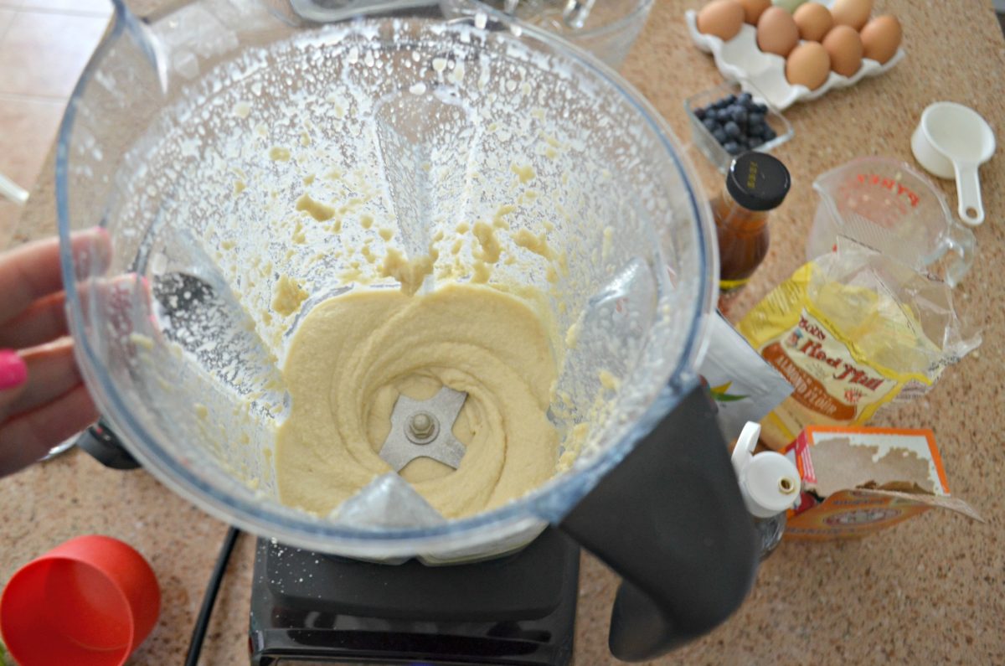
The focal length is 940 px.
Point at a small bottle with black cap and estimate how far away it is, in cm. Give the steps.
Position in the image: (745, 219)
Opposite edges: (724, 312), (762, 153)
Apparent span = sqrt((762 - 724)^2 + (312 - 153)^2) = 163 px
Real span ≈ 11.8 cm
Depth = focal length * real span / apparent span = 940 * 11.8 / 163 = 68.0 cm
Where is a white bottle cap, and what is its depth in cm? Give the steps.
Position in the image: (764, 476)
Opposite edges: (744, 425), (780, 511)
Apparent span = sqrt((780 - 744)^2 + (511 - 425)^2) = 93 px
Real span ≈ 6.1 cm
Depth = focal length * real span / apparent span = 940 * 6.1 / 93 = 61.7 cm
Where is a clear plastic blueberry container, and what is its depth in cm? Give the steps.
Position in the image: (710, 141)
Opposite edges: (688, 119), (793, 131)
Apparent span = sqrt((793 - 688)^2 + (131 - 119)^2) = 106 px
Real span ≈ 9.6 cm
Depth = focal length * real span / apparent span = 940 * 9.6 / 106 = 85.1 cm
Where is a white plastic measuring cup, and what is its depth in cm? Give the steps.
Position in the image: (956, 152)
Opposite edges: (939, 101), (979, 224)
Apparent span = sqrt((979 - 939)^2 + (224 - 101)^2) = 129 px
Real span ≈ 11.9 cm
Depth = focal length * real span / apparent span = 940 * 11.9 / 129 = 86.7 cm
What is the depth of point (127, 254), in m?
0.51
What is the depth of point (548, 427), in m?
0.64
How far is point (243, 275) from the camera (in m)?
0.62
